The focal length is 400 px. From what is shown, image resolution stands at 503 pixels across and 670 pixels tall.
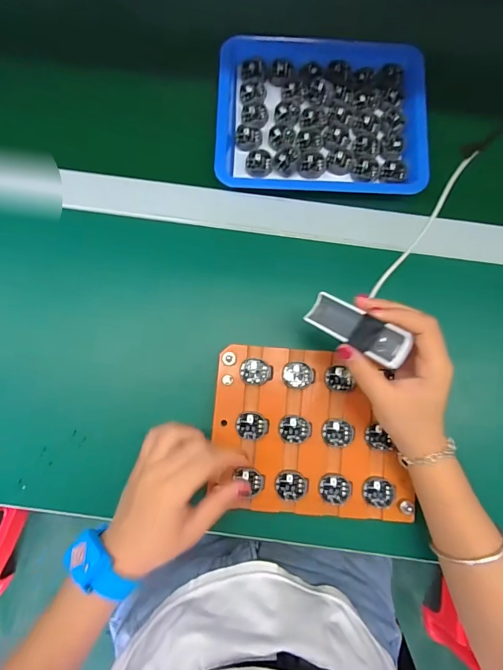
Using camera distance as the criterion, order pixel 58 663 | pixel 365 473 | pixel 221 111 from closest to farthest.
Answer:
1. pixel 58 663
2. pixel 365 473
3. pixel 221 111

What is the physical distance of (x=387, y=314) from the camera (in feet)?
0.961

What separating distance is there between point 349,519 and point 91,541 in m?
0.220

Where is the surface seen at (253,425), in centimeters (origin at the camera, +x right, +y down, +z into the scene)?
(0.2, 8.5, 36.8)

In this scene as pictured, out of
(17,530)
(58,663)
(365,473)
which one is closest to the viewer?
(58,663)

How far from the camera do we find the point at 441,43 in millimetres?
1401

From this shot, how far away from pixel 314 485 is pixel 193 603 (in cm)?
16.9

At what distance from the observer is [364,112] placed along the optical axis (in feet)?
1.398

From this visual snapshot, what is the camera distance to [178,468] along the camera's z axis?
1.000 ft

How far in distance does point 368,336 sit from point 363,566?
0.330 metres

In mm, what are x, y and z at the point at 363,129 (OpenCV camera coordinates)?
(121, -220, 424)

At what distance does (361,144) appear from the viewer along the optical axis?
1.384ft

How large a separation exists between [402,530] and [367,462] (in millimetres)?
66

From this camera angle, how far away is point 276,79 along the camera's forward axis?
0.432 metres

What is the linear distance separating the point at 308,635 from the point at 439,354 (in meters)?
0.275

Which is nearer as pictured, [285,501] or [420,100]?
[285,501]

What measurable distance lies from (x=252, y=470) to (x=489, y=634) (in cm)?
21.9

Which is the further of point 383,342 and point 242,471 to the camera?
point 242,471

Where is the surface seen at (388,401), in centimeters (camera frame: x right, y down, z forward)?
(10.8, 5.3, 31.1)

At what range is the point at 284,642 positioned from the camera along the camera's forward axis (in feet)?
1.114

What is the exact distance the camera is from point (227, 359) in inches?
14.54

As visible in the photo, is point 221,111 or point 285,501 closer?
point 285,501

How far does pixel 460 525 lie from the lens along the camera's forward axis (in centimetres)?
31.5
